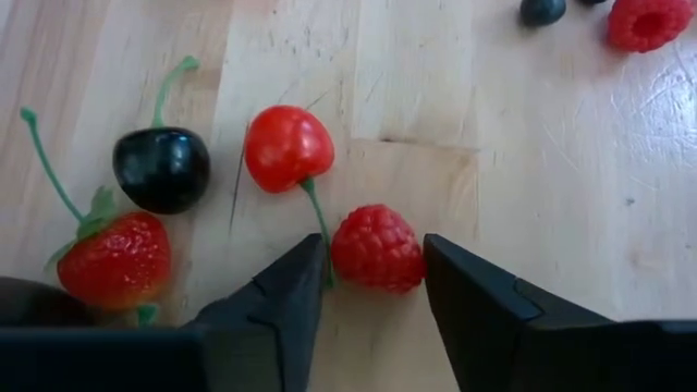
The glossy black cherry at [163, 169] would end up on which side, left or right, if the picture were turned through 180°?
right
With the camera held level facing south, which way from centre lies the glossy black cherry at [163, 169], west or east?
east
